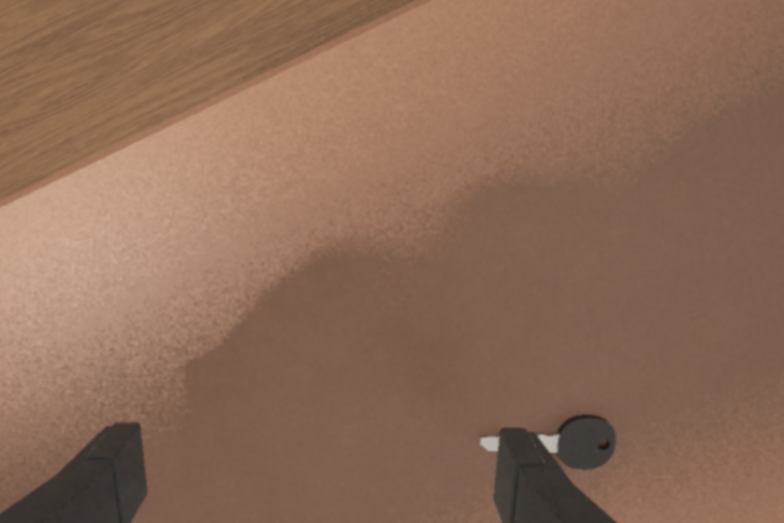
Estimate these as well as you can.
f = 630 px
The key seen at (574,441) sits 21cm from the camera.
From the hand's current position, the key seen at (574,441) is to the right.
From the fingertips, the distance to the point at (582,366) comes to 9cm.
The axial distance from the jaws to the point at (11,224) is 3cm.
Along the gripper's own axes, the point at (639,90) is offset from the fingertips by 9cm right, 10cm up and 3cm forward.
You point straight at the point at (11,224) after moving 9cm left and 6cm up.
